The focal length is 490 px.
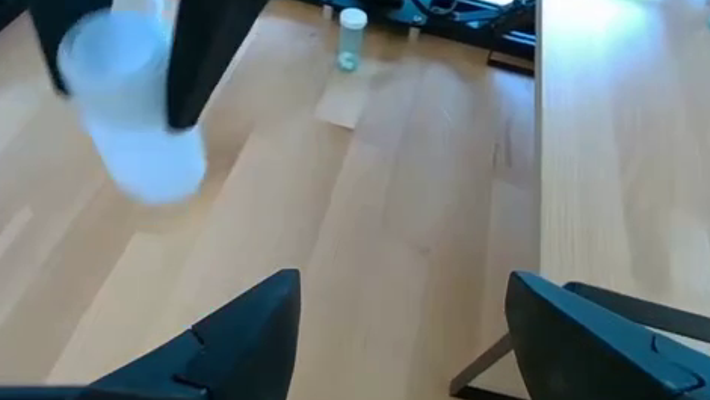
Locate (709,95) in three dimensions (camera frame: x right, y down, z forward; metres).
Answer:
(0.256, -0.075, 0.349)

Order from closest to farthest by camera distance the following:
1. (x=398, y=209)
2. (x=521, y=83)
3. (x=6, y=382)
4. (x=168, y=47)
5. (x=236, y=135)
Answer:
1. (x=168, y=47)
2. (x=6, y=382)
3. (x=398, y=209)
4. (x=236, y=135)
5. (x=521, y=83)

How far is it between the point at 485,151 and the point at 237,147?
0.244m

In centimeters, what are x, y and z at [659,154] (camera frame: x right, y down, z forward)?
(19.2, -2.9, 30.6)

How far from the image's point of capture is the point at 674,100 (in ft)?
1.119

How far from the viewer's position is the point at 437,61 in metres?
0.576

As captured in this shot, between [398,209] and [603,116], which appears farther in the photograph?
[398,209]

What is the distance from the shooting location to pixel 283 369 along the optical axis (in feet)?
0.305

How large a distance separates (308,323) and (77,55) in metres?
0.265

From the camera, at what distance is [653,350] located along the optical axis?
0.226 feet

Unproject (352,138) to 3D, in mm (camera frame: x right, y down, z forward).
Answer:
(-2, -61, 484)

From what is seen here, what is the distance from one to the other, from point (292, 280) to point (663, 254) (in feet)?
0.786

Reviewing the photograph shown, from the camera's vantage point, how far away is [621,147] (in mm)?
306

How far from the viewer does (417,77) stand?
55.4 cm

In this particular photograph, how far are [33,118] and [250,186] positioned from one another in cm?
21.3

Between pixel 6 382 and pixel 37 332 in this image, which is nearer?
pixel 6 382

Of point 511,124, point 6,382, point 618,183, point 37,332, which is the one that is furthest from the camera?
point 511,124

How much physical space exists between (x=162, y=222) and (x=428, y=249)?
22.2 centimetres

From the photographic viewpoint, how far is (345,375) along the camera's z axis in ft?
1.127

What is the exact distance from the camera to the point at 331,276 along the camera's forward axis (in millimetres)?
389

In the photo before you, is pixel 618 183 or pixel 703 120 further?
pixel 703 120

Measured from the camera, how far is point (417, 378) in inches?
13.71

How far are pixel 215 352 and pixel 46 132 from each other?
46.3 centimetres
